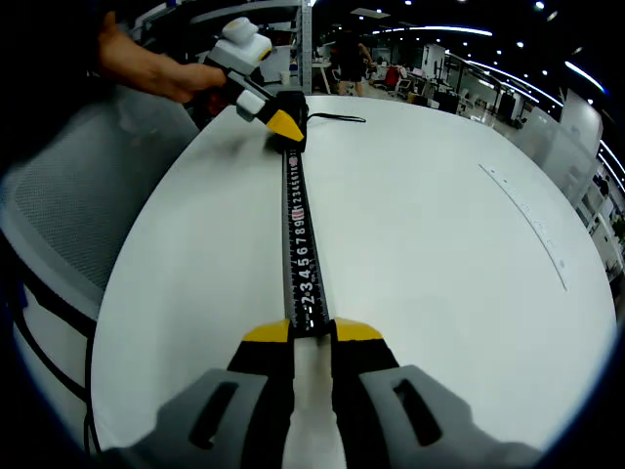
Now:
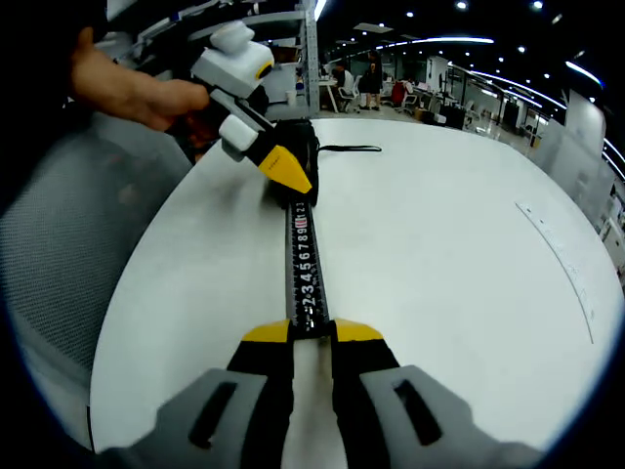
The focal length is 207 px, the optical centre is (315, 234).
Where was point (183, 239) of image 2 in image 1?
[198, 178]
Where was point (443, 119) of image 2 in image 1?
[436, 105]
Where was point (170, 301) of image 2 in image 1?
[188, 215]
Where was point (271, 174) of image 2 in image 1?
[275, 129]
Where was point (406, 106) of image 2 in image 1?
[400, 91]
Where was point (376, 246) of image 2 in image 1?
[348, 176]
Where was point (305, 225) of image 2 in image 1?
[295, 160]
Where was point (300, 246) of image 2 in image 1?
[291, 172]
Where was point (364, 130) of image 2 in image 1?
[350, 105]
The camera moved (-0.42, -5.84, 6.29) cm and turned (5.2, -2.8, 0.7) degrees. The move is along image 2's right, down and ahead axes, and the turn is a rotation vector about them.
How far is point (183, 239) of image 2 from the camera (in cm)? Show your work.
Same point in image 1: (198, 178)
Lens distortion: too large to triangulate
Depth ≈ 19.4 cm
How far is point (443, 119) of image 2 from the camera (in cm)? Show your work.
Same point in image 1: (436, 105)
Lens distortion: too large to triangulate
Depth ≈ 319.0 cm
